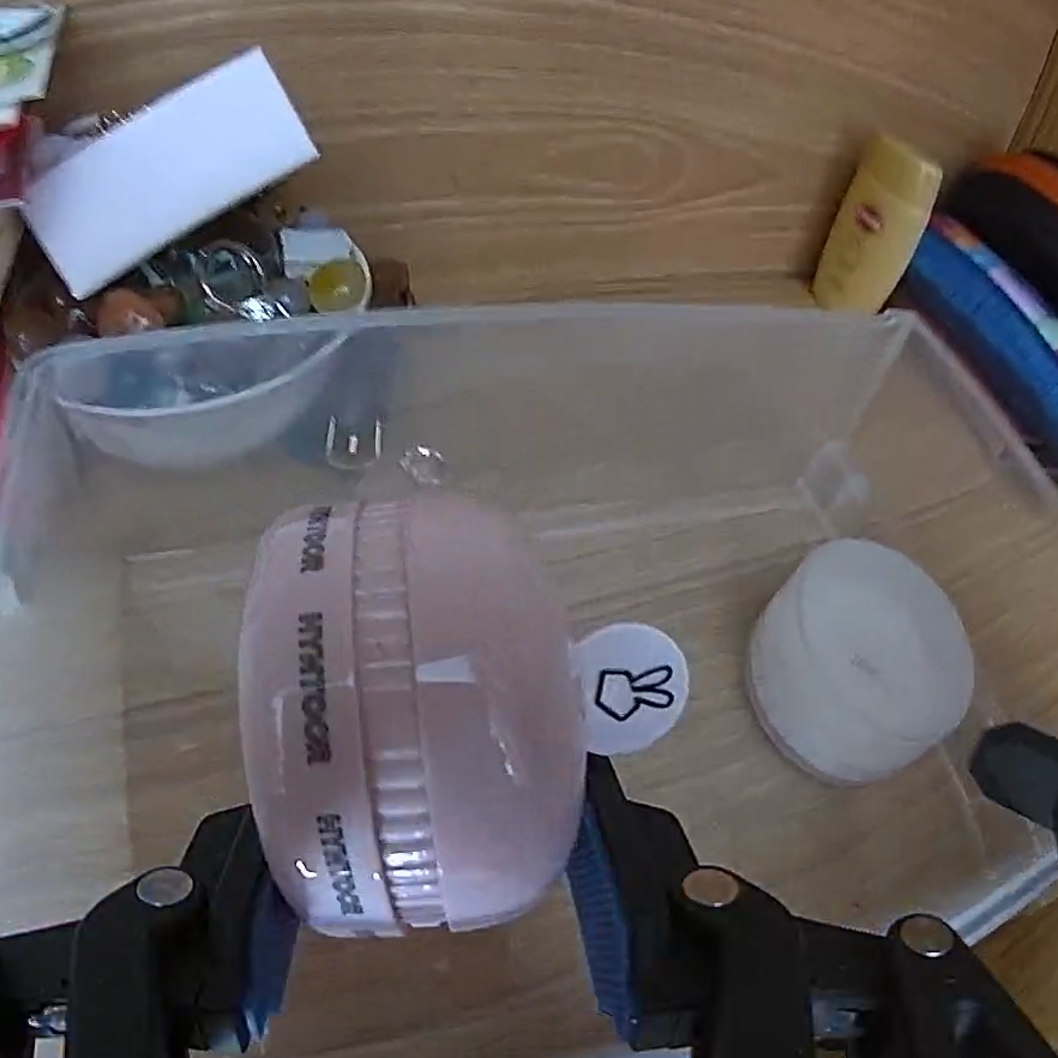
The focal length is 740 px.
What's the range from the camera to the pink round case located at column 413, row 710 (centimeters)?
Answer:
7.3
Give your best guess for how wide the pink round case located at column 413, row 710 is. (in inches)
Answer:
1.5
